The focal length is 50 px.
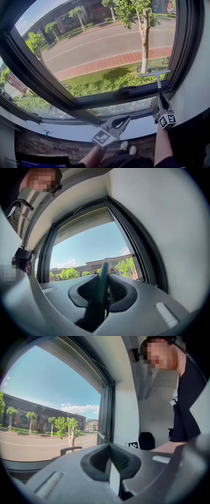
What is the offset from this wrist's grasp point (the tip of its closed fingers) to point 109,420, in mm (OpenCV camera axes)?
(13, -42, 391)

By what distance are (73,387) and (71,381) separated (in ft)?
0.179

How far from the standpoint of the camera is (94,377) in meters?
0.452

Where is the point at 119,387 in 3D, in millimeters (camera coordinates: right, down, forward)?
(160, -414, 560)

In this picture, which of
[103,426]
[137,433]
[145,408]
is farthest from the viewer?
[145,408]

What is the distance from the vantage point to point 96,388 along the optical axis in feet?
1.750

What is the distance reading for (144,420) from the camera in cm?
106.0

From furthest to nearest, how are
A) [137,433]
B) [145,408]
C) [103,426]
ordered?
[145,408], [103,426], [137,433]

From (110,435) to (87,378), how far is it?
656 mm

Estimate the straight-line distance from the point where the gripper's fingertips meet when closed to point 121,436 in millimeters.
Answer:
398

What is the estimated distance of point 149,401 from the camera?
3.435 ft

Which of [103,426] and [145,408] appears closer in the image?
[103,426]

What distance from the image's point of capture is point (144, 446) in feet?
2.568

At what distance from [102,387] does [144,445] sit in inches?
49.28

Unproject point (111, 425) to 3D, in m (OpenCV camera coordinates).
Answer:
(0.042, 0.060, 0.515)

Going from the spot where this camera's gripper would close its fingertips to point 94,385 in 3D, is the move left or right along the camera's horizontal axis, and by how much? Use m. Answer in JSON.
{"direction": "left", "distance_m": 0.161}

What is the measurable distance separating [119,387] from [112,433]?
0.569 metres

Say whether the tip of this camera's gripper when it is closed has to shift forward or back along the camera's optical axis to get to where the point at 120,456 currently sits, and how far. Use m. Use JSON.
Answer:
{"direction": "back", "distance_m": 0.043}

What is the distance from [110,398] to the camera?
53.4 cm

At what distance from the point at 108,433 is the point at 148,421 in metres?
1.129

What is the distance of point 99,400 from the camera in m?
0.574

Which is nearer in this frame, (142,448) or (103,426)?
(103,426)

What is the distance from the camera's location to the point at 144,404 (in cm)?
110.7

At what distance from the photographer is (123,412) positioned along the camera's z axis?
49.7 cm

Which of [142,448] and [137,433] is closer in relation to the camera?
[137,433]

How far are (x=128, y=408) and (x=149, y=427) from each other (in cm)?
98.1

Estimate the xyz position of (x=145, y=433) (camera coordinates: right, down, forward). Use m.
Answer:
(0.842, 0.299, 0.910)
